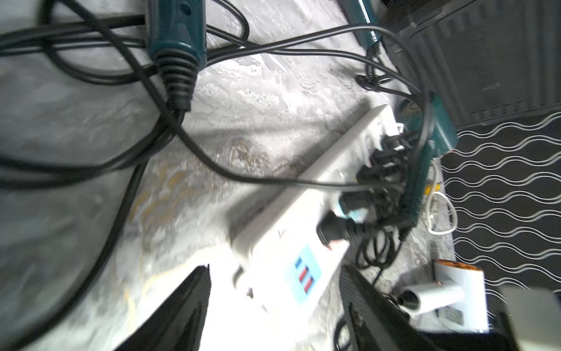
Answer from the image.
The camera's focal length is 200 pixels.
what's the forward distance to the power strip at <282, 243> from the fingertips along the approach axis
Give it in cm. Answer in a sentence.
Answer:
The power strip at <282, 243> lies ahead of the gripper tips, along the gripper axis, by 4.4 cm.
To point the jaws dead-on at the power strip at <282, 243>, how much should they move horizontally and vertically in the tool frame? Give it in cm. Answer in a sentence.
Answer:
In the gripper frame, pointing the fingers straight at the power strip at <282, 243> calls for a shift of 0.4 cm to the right and 2.6 cm down.
